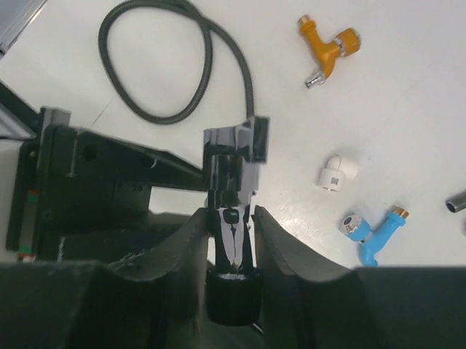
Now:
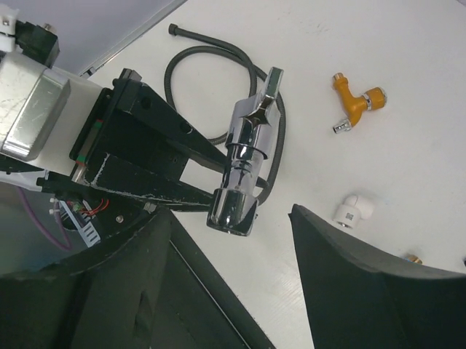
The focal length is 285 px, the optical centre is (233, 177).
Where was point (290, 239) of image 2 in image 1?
[275, 212]
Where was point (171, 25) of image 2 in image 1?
out of view
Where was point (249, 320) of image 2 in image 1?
hidden
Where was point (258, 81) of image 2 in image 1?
[213, 38]
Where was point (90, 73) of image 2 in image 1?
[2, 53]
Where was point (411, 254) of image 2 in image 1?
[397, 206]
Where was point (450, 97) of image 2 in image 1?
[426, 28]
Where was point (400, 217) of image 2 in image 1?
[384, 170]
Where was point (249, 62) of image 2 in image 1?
[198, 15]
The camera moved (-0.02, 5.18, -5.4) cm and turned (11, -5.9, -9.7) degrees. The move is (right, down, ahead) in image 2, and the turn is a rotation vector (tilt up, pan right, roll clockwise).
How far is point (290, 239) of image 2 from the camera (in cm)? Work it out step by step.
Match in image 1: (275, 212)
Lens distortion: small
Without the rotation = (275, 212) rotated by (-11, 5.9, 9.7) degrees = (296, 280)
Disparity in y = 280 - 239 = 41 px
Pixels from centre = 280 - 177 = 103 px
Depth = (focal length * move down - pixels from centre * move ahead) / disparity = (285 * 5.18 - 103 * (-5.4)) / 41 = (1476.3 - (-556.2)) / 41 = 2032.5 / 41 = 49.6 cm
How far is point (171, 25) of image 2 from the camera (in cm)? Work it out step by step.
Match in image 1: out of view, so can't triangulate
Depth by eye ≈ 61.8 cm
